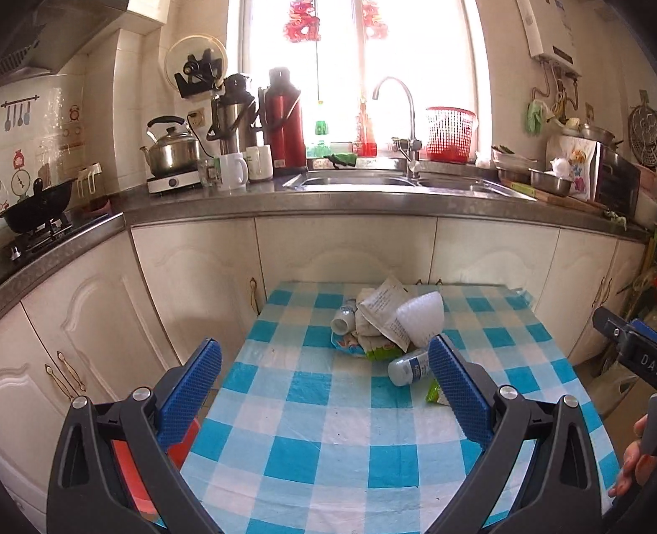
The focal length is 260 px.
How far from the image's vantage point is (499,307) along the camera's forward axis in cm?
47.2

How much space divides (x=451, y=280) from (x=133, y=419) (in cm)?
64.1

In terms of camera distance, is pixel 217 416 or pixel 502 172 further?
pixel 502 172

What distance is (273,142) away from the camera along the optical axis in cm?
79.7

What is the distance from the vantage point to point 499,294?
1.706ft

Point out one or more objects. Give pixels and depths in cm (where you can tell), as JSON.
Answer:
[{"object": "blue-checked table", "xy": [328, 416], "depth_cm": 28.2}, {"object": "printed paper bag", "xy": [385, 307], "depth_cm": 37.1}, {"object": "white foam net", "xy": [422, 318]}, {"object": "sink", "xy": [370, 182]}, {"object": "small white bottle", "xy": [343, 320], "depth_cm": 40.0}, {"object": "red bin", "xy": [128, 464]}]

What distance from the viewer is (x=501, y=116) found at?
2.586 feet

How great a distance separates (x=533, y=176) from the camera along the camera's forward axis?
2.026 feet

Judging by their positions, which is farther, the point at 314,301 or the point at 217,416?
the point at 314,301

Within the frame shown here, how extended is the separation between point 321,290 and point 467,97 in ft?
3.686

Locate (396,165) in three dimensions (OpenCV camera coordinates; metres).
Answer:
(0.274, -0.405, 0.945)

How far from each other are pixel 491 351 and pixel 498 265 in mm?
285

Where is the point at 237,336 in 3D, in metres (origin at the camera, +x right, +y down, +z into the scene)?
(-0.270, 0.206, 0.712)

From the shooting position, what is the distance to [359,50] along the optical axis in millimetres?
828

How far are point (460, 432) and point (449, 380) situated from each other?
0.246 m

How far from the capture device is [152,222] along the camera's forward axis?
1.871ft

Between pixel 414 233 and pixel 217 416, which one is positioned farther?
pixel 414 233

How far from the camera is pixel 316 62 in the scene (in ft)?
2.910
